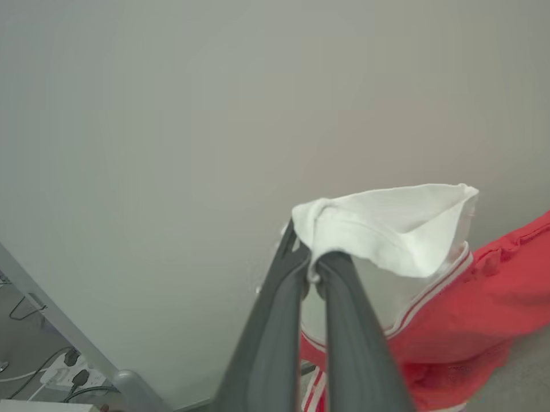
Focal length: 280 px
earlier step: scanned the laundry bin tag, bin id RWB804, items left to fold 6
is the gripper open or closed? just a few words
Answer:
closed, pinching some fabric
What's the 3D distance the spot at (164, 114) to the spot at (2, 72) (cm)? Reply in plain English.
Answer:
Close to 16.9cm.
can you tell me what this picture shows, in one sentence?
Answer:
a dark gripper is pinching a piece of white fabric over a plain pale surface, with red fabric with white stripes on the right and some cables and plugs at the lower left.
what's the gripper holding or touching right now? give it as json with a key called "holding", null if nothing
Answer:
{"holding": "white cloth"}
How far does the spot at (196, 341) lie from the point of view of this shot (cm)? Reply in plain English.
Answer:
Maybe 45.7cm.
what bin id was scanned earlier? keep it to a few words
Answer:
RWB804
